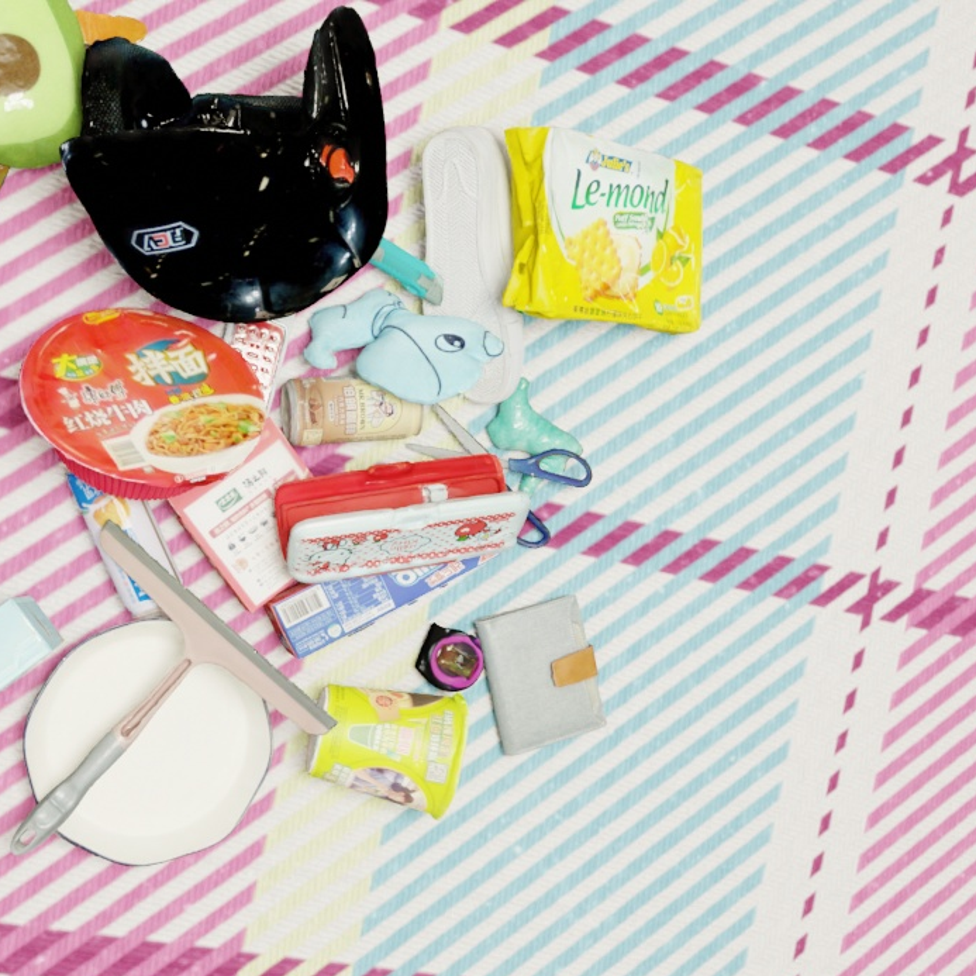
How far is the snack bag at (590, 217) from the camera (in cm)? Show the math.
Endpoints: (577, 131), (577, 320)
True size ≈ 16.6 cm
Apparent size = 320 − 131 = 189 px
Focal length ≈ 1290 px
Depth = focal length × true size ÷ apparent size = 1290 × 16.6 ÷ 189 = 113.3 cm
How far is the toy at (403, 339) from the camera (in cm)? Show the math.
Endpoints: (311, 316), (482, 376)
True size ≈ 15.4 cm
Apparent size = √((482 − 311)² + (376 − 316)²) = 181 px
Depth = focal length × true size ÷ apparent size = 1290 × 15.4 ÷ 181 = 109.8 cm
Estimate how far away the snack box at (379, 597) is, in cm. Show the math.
Endpoints: (288, 651), (480, 558)
True size ≈ 18.7 cm
Apparent size = √((480 − 288)² + (651 − 558)²) = 213 px
Depth = focal length × true size ÷ apparent size = 1290 × 18.7 ÷ 213 = 113.3 cm
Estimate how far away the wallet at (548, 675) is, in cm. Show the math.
Endpoints: (524, 606), (558, 741)
True size ≈ 12.8 cm
Apparent size = √((558 − 524)² + (741 − 606)²) = 139 px
Depth = focal length × true size ÷ apparent size = 1290 × 12.8 ÷ 139 = 118.8 cm
